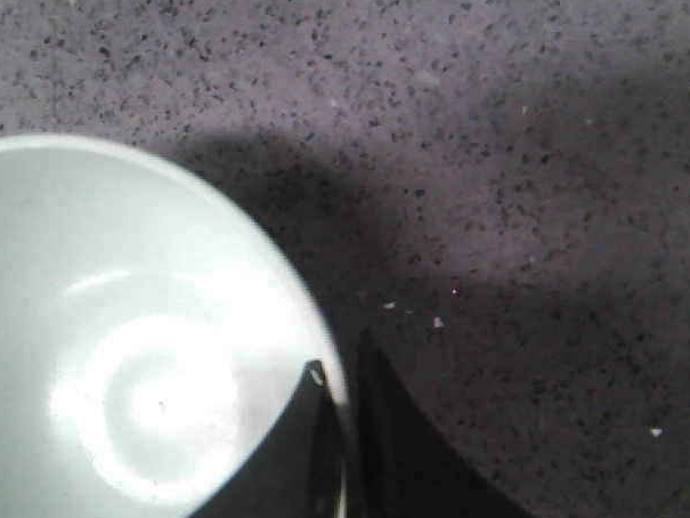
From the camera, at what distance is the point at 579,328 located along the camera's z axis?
14.9 cm

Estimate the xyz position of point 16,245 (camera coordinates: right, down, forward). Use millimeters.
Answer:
(-83, -3, 142)

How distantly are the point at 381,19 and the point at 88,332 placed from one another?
123 millimetres

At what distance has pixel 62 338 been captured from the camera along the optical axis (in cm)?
15.6

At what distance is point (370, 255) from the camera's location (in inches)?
6.35

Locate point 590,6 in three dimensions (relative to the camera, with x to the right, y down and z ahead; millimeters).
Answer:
(66, -68, 153)

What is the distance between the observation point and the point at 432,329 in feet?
0.513

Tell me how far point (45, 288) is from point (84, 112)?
6.5 cm

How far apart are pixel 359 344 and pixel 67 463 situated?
8.7cm

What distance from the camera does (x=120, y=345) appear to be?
0.158m

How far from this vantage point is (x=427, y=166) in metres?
0.160

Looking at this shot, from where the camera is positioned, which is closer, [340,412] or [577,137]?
[340,412]

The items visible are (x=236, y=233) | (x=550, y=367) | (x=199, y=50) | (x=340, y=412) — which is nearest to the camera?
(x=340, y=412)

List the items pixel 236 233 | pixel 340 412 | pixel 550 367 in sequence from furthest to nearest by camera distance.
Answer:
pixel 550 367, pixel 236 233, pixel 340 412

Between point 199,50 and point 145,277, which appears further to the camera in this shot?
point 199,50

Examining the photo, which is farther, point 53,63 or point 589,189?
point 53,63

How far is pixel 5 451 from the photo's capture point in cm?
15.0

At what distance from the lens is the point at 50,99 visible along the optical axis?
187 millimetres

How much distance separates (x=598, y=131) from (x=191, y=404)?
0.133m

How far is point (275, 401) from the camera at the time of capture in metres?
0.146

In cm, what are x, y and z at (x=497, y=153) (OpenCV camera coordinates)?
(4.2, -2.9, 15.6)

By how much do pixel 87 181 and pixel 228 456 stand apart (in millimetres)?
80

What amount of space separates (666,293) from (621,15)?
0.245ft
